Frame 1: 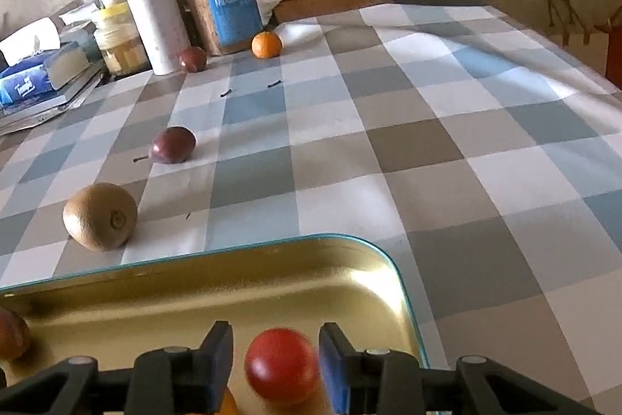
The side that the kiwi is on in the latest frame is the left.
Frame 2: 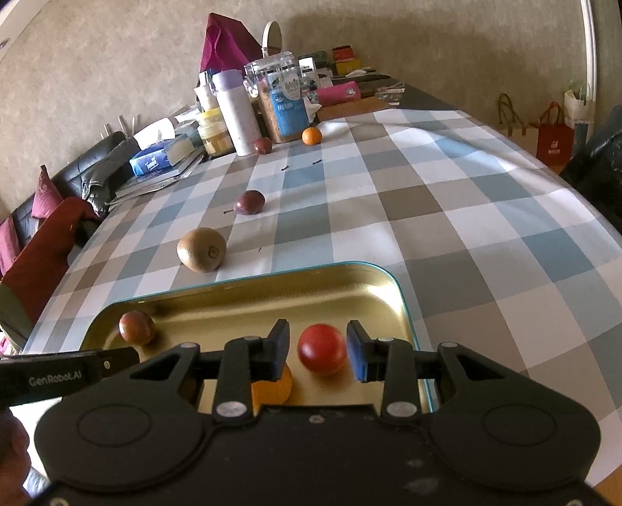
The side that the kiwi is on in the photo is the left.
